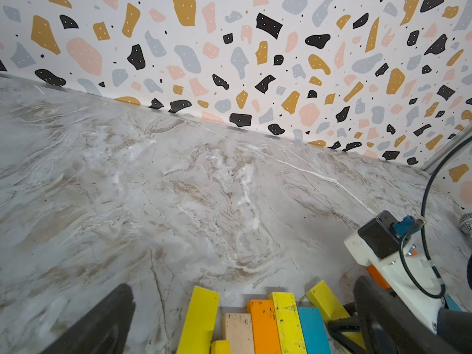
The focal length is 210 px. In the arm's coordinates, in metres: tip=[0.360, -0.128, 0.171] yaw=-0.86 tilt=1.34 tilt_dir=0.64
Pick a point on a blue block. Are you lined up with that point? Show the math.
Blue block: pixel (311, 321)
Spot straight below the gripper: below the image
Offset right in the image ≈ 0.139 m
Offset up in the image ≈ 0.040 m
Image right, in the arm's axes = (cos(yaw), sin(yaw)) = (cos(-0.86), sin(-0.86)) = (0.652, -0.758)
Image up, in the arm's axes = (-sin(yaw), cos(yaw)) = (0.758, 0.652)
Move = offset right × image right + offset up × image up = 0.139 × (0.652, -0.758) + 0.040 × (0.758, 0.652) = (0.121, -0.079) m
New position = tip + move = (0.360, -0.128) + (0.121, -0.079) = (0.481, -0.207) m
Distance to move = √(0.121² + (-0.079)²) = 0.145 m
Lined up (within 0.02 m)? 0.145 ≥ 0.02, so no
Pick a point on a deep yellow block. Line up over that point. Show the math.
Deep yellow block: pixel (324, 300)
Spot straight below the gripper: below the image
Offset right in the image ≈ 0.163 m
Offset up in the image ≈ 0.064 m
Image right, in the arm's axes = (cos(yaw), sin(yaw)) = (cos(-0.86), sin(-0.86)) = (0.652, -0.758)
Image up, in the arm's axes = (-sin(yaw), cos(yaw)) = (0.758, 0.652)
Move = offset right × image right + offset up × image up = 0.163 × (0.652, -0.758) + 0.064 × (0.758, 0.652) = (0.155, -0.082) m
New position = tip + move = (0.360, -0.128) + (0.155, -0.082) = (0.515, -0.210) m
Distance to move = √(0.155² + (-0.082)²) = 0.175 m
Lined up to begin with (within 0.02 m)? 0.175 ≥ 0.02, so no
